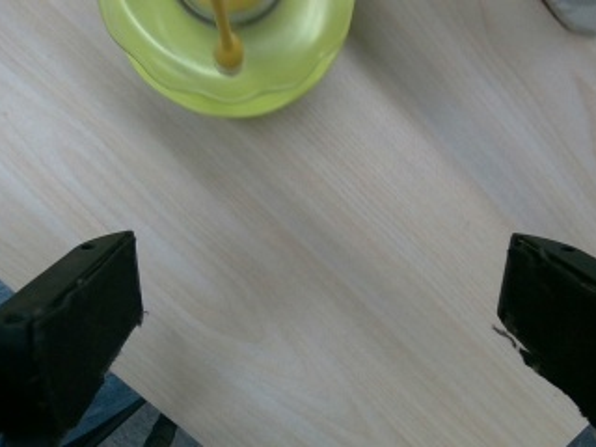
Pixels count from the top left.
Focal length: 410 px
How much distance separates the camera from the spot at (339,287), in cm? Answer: roughly 19.7 centimetres
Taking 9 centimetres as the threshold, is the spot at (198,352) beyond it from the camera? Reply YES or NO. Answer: YES
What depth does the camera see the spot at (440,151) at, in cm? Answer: roughly 19.4 centimetres
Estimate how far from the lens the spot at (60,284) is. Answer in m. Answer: roughly 0.068 metres
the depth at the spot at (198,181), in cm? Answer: roughly 18.4 centimetres
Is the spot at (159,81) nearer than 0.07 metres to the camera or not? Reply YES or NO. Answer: NO
